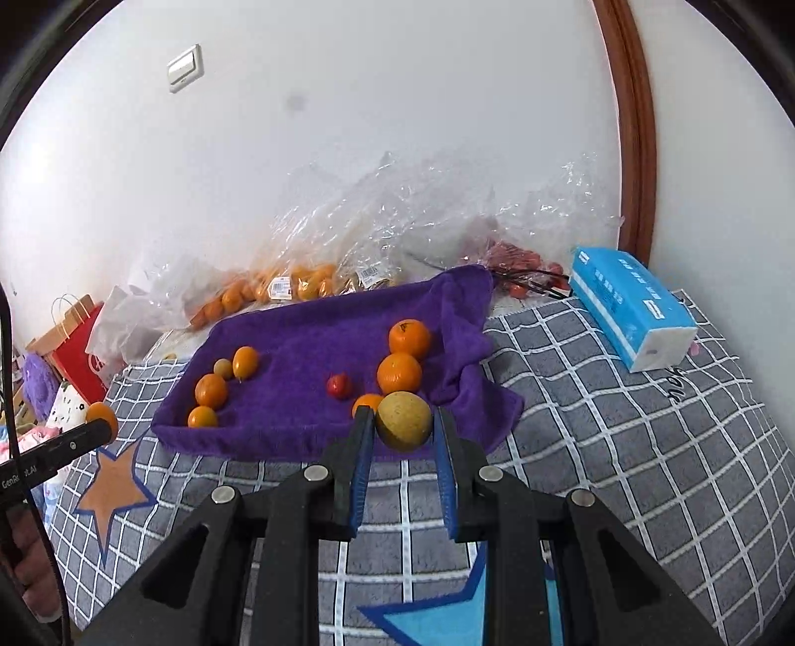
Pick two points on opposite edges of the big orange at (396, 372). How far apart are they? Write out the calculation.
Real span ≈ 4.0 cm
Endpoints: (376, 375), (421, 370)
Apparent span = √((421 − 376)² + (375 − 370)²) = 45 px
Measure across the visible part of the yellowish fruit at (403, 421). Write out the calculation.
Real span ≈ 2.3 cm
Endpoints: (403, 391), (403, 451)
Apparent span = 451 − 391 = 60 px
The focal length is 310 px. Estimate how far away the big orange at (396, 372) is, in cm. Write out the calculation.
Distance = focal length × real span ÷ apparent span = 310 × 4.0 ÷ 45 = 27.6 cm
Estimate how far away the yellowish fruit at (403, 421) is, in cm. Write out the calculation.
Distance = focal length × real span ÷ apparent span = 310 × 2.3 ÷ 60 = 11.9 cm
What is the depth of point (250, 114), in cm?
37.8
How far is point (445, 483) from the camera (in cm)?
8.2
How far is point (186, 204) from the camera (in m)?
0.47
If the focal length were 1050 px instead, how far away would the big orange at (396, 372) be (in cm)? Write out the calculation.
Distance = focal length × real span ÷ apparent span = 1050 × 4.0 ÷ 45 = 93.3 cm
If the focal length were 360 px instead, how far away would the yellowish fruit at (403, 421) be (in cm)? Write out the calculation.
Distance = focal length × real span ÷ apparent span = 360 × 2.3 ÷ 60 = 13.8 cm
